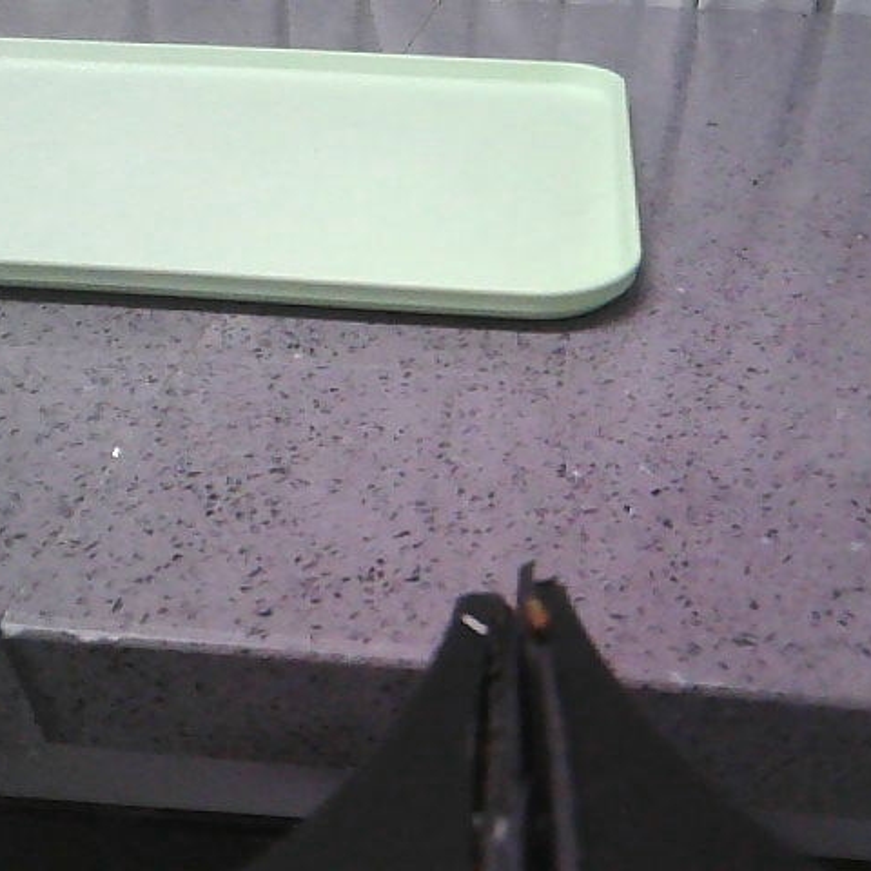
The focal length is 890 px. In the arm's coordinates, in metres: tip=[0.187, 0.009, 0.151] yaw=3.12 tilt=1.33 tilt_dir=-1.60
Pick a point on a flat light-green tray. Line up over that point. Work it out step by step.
Flat light-green tray: at (269, 173)
Where the gripper would land: (522, 864)
Offset right in the image ≈ -0.096 m
Offset up in the image ≈ 0.282 m
Image right, in the arm's axes = (cos(yaw), sin(yaw)) = (cos(3.12), sin(3.12)) = (-1.000, 0.022)
Image up, in the arm's axes = (-sin(yaw), cos(yaw)) = (-0.022, -1.000)
Move = offset right * image right + offset up * image up = -0.096 * (-1.000, 0.022) + 0.282 * (-0.022, -1.000) = (0.090, -0.284) m
Target = tip + move = (0.187, 0.009) + (0.090, -0.284) = (0.277, -0.275) m
Distance to move = sqrt(0.090^2 + (-0.284)^2) = 0.298 m
Lined up to begin with (within 0.02 m)? 0.298 >= 0.02, so no
